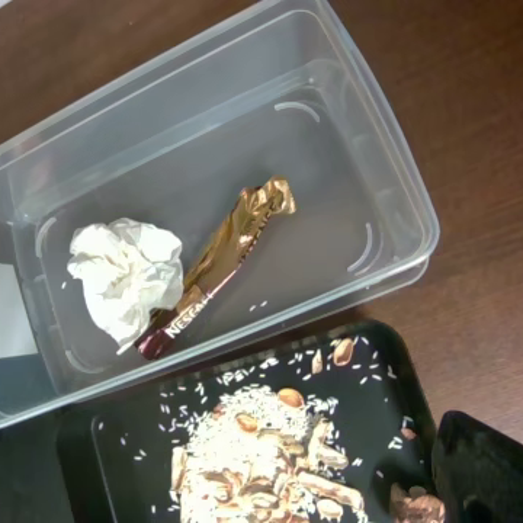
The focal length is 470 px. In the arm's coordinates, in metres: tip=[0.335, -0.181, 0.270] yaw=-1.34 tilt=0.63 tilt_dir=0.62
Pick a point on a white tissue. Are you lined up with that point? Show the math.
White tissue: at (125, 263)
Where the gripper would land if lowered vertically: (304, 358)
Error right in the picture ≈ -0.127 m
Error up in the picture ≈ 0.071 m
Picture right, in the arm's axes = (cos(yaw), sin(yaw)) = (cos(-1.34), sin(-1.34)) = (0.229, -0.973)
Picture up, in the arm's axes = (-sin(yaw), cos(yaw)) = (0.973, 0.229)
Move = error right × picture right + error up × picture up = -0.127 × (0.229, -0.973) + 0.071 × (0.973, 0.229) = (0.040, 0.140) m
New position = tip + move = (0.335, -0.181) + (0.040, 0.140) = (0.375, -0.041) m
Length of the move = √(0.040² + 0.140²) = 0.146 m
Lined up (within 0.02 m)? 0.146 ≥ 0.02, so no
